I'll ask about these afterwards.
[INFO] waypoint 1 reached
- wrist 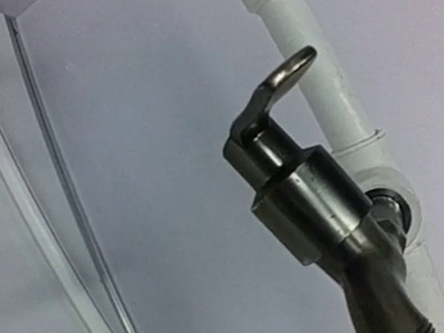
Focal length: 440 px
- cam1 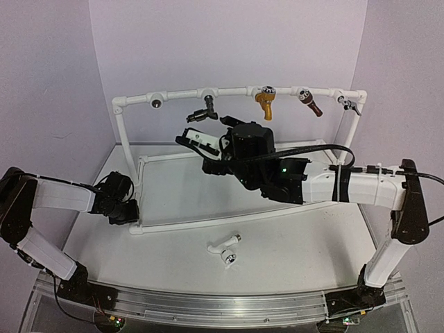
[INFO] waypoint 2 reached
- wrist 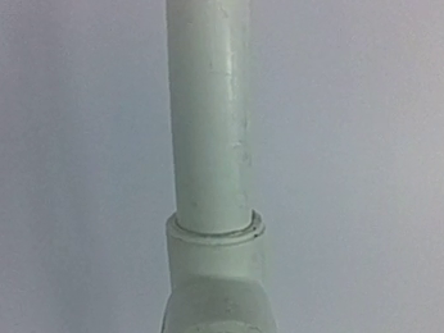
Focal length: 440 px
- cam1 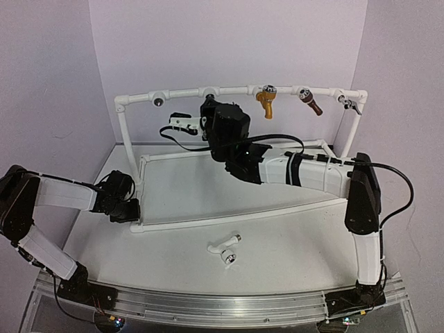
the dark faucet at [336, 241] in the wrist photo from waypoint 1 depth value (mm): 123
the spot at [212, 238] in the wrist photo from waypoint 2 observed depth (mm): 135
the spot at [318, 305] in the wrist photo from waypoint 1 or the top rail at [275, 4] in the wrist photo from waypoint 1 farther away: spot at [318, 305] in the wrist photo from waypoint 1
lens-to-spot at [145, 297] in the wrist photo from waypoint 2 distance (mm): 475
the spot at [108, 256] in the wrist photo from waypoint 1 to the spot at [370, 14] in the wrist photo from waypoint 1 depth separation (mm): 121
